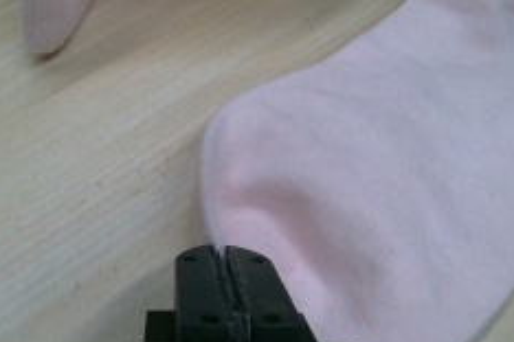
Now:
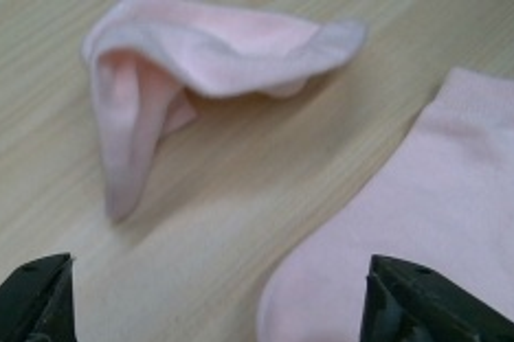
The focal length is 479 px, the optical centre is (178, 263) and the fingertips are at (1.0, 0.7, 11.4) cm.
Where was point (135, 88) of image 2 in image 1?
out of view
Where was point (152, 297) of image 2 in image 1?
[70, 151]
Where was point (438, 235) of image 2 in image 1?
[424, 104]
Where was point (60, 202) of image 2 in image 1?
out of view
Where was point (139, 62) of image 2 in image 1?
out of view
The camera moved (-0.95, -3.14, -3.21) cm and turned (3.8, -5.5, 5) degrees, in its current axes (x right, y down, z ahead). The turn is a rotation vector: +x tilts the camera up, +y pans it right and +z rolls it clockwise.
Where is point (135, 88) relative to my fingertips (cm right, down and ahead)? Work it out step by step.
In image 1: out of view, so can't triangulate
Estimated depth ≈ 15.1 cm
Right of the camera = (x - centre x) · depth / focal length = (135 - 178) · 15.1 / 479 = -1.4 cm
Down from the camera = (y - centre y) · depth / focal length = (88 - 263) · 15.1 / 479 = -5.5 cm
Offset = (right, down, depth) - fingertips = (-1.4, -5.5, 15.1) - (1.0, 0.7, 11.4) = (-2.4, -6.2, 3.7) cm
Is that point where the fingertips would close? no
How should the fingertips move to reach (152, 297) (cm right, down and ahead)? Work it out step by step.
In image 1: (70, 151)
Lens distortion: small
Corrected for the turn = (70, 151) rotated by (-3.8, 5.5, -5) degrees = (111, 193)
Shift in y = 193 - 297 = -104 px
Pixels from centre = 193 - 263 = -70 px
Depth = (focal length · move down - pixels from centre · move ahead) / shift = (479 · (-3.14) - (-70) · (-3.21)) / (-104) = (-1504.06 - 224.7) / (-104) = -1728.76 / (-104) = 16.6 cm
Right of the camera = (x - centre x) · depth / focal length = (152 - 178) · 16.6 / 479 = -0.9 cm
Down from the camera = (y - centre y) · depth / focal length = (297 - 263) · 16.6 / 479 = 1.2 cm
Offset = (right, down, depth) - fingertips = (-0.9, 1.2, 16.6) - (1.0, 0.7, 11.4) = (-1.9, 0.5, 5.2) cm
Is that point where the fingertips would close? no
